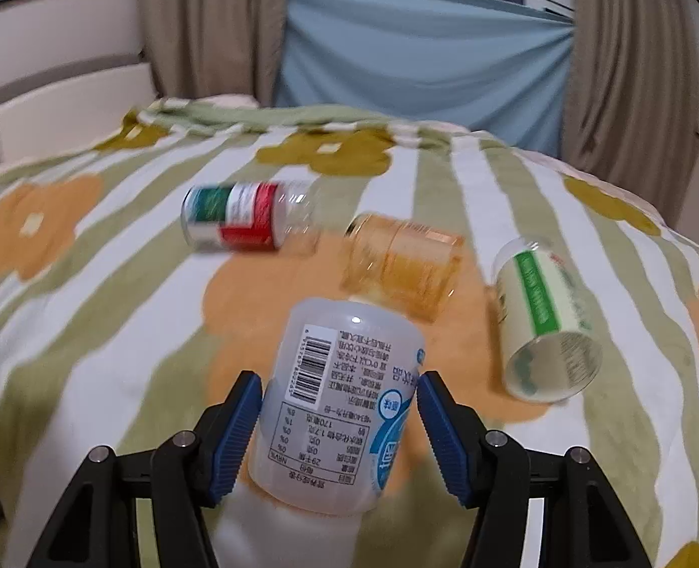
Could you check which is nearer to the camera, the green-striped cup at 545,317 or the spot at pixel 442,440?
The spot at pixel 442,440.
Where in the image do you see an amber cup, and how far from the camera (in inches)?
401,262, 7.9 in
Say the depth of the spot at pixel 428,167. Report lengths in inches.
Depth: 18.8 in.
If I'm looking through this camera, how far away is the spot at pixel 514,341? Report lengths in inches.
That's 5.7 in.
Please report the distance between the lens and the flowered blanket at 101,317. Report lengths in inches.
The camera is 7.7 in from the flowered blanket at 101,317.
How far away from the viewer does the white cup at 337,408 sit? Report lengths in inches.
Looks like 3.6 in.
